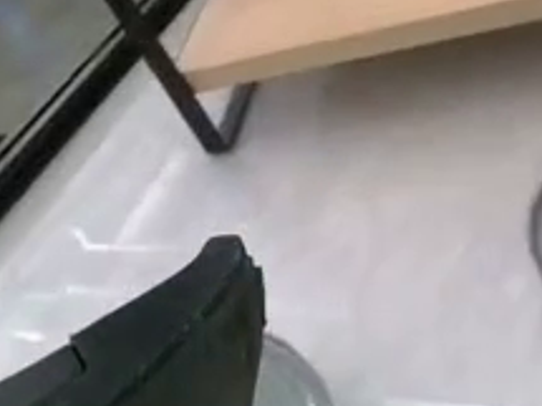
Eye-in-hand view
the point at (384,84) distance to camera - 0.37 m
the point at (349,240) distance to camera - 0.31 m
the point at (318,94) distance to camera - 0.39 m
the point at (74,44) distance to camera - 2.47 m
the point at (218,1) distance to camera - 0.39 m
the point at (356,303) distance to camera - 0.29 m
